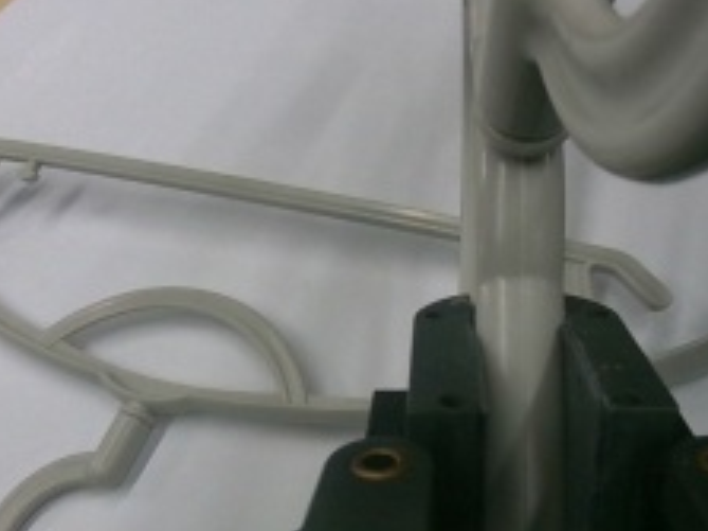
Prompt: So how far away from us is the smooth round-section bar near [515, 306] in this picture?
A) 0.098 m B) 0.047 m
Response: A) 0.098 m

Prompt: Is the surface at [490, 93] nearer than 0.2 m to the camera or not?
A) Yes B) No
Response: A) Yes

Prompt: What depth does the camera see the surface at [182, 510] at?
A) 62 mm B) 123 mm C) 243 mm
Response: C) 243 mm

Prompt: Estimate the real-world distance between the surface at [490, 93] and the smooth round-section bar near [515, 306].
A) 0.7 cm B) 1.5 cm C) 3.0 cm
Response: C) 3.0 cm

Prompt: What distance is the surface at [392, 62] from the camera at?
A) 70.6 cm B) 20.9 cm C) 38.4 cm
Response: C) 38.4 cm

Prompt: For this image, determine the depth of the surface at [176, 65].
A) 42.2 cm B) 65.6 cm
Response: A) 42.2 cm

